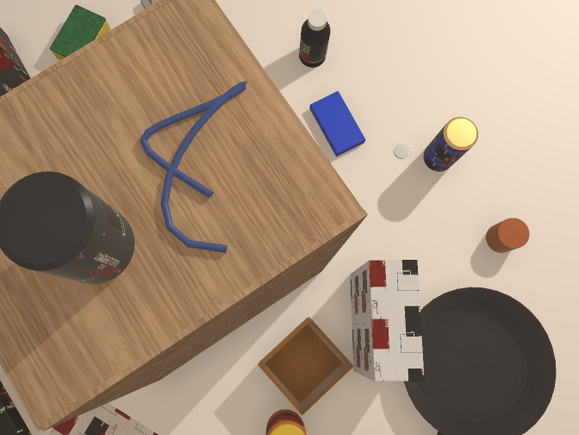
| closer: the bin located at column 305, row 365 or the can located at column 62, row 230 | can |
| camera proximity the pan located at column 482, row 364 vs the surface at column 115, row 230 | surface at column 115, row 230 |
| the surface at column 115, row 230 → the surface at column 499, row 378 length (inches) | 29.8 |
